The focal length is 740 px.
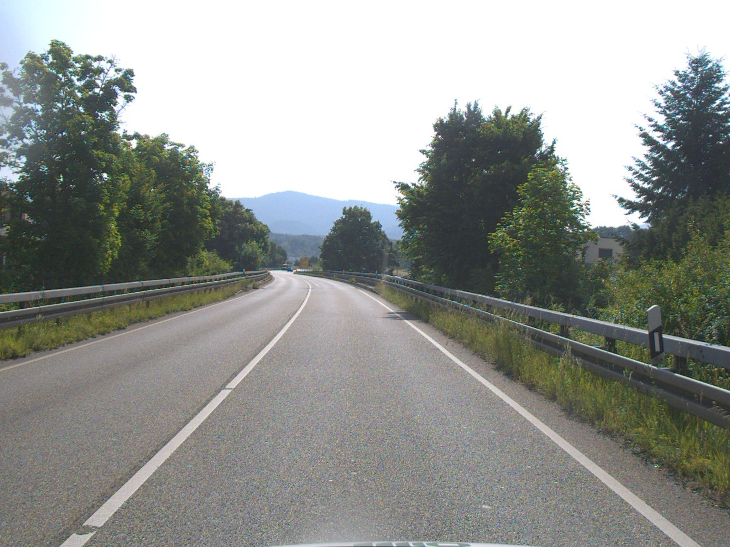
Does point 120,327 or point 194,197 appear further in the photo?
point 194,197

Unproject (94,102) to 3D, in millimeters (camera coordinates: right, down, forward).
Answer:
(-8657, -5209, 23603)

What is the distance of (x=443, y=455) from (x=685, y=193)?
41.0 meters

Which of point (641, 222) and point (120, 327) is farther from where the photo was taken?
point (641, 222)

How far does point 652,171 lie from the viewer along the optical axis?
1761 inches

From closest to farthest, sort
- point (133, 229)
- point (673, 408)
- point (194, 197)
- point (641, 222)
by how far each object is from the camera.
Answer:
1. point (673, 408)
2. point (133, 229)
3. point (194, 197)
4. point (641, 222)

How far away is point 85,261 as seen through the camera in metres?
22.6

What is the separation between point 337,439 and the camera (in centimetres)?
667

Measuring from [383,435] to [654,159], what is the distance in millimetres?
38581

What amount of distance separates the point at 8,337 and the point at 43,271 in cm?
809

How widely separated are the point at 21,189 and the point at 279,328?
9057mm

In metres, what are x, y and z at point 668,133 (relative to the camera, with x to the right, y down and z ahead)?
(17.60, -7.73, 42.47)

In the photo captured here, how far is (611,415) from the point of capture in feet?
23.8

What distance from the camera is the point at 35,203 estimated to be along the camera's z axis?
2121 cm

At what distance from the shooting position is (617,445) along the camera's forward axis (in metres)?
6.72

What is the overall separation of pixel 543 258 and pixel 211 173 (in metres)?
23.0

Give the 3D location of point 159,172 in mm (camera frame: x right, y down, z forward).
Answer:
(-9388, -4400, 33766)

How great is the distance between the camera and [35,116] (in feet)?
72.1

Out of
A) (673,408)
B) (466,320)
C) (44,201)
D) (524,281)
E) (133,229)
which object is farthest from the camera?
(133,229)

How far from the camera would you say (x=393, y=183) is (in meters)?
30.2

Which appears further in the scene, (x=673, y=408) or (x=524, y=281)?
(x=524, y=281)

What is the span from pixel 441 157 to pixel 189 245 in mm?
13633

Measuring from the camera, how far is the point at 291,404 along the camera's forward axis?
8432 mm
